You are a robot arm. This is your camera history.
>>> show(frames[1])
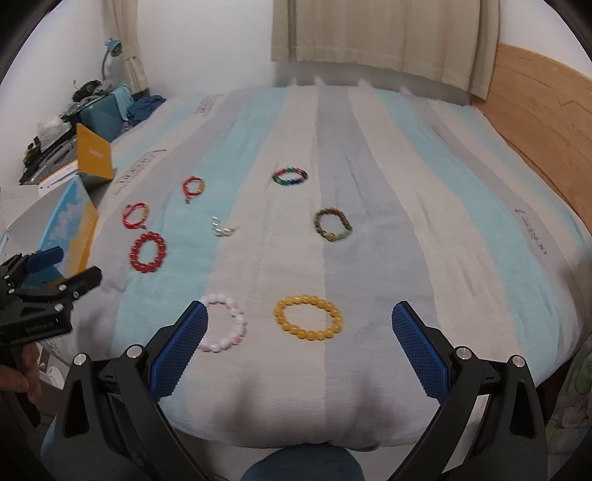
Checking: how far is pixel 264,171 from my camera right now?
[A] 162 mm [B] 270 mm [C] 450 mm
[C]
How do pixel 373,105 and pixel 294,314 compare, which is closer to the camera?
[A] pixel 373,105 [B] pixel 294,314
[B]
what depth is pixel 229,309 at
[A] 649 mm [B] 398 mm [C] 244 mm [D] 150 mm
[C]
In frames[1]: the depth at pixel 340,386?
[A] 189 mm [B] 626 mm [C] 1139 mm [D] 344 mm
[A]
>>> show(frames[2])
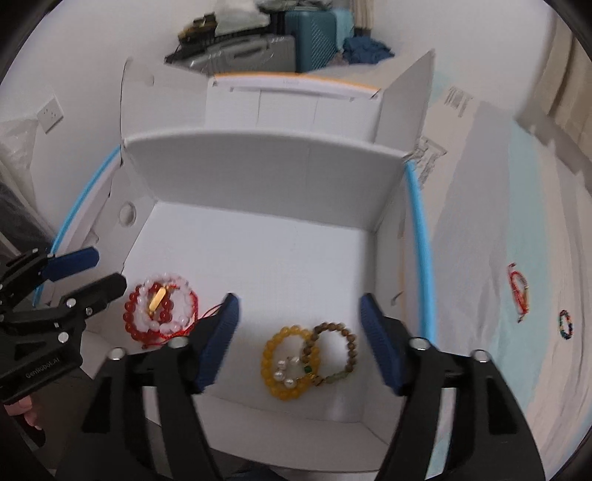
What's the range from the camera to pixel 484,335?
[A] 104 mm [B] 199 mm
[B]
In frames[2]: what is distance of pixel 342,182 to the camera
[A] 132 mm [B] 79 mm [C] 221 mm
[C]
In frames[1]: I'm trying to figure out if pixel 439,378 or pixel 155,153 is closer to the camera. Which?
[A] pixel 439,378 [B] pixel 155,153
[A]
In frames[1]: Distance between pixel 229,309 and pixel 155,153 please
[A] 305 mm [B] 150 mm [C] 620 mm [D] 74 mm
[C]
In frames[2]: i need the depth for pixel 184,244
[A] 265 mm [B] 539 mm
[A]
